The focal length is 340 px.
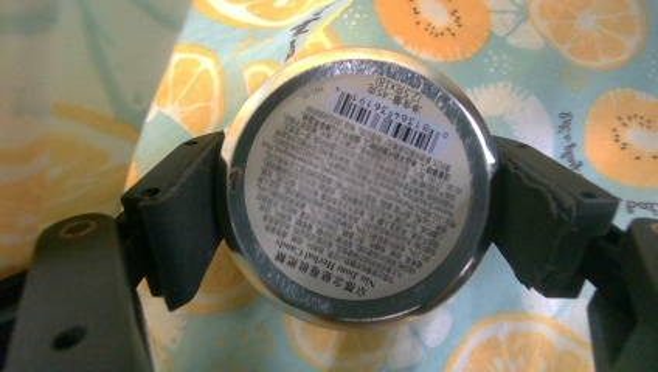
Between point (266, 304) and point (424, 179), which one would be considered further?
point (266, 304)

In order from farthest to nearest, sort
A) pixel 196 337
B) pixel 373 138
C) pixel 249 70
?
pixel 249 70
pixel 196 337
pixel 373 138

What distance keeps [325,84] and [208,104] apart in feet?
0.208

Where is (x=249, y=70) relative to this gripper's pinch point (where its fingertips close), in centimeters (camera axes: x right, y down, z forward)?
(-3.4, -3.8, 1.6)

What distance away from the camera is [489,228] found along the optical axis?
3.01 inches

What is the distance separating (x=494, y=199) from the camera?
76 mm

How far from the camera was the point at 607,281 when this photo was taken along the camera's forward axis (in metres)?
0.060

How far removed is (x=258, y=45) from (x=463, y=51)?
80mm

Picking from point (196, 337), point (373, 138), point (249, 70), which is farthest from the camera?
point (249, 70)

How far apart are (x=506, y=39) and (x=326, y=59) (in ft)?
0.336

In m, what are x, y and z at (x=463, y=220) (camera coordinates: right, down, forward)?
(0.030, 0.008, 0.075)

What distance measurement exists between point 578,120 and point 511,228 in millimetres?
80

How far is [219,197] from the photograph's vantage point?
0.076 meters

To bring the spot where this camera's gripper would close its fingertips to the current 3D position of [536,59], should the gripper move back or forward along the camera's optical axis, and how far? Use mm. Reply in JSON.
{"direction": "forward", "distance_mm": 26}

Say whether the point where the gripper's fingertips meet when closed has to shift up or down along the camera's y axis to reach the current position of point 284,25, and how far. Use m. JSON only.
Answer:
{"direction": "up", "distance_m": 0.058}

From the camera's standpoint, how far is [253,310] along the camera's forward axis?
10.0 centimetres

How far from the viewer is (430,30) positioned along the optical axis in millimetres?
135

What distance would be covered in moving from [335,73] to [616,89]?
126 mm

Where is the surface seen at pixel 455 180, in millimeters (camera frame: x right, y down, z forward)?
(28, -1, 74)

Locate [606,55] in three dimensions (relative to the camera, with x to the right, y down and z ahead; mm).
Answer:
(112, -53, 135)

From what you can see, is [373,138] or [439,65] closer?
[373,138]

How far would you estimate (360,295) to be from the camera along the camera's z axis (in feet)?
0.248

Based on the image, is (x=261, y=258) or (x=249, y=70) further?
(x=249, y=70)

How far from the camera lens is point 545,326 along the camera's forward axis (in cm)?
10.4

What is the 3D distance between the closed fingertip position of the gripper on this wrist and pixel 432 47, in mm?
66

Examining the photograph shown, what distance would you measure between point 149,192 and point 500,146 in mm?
80

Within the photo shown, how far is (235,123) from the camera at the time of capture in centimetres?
7.4
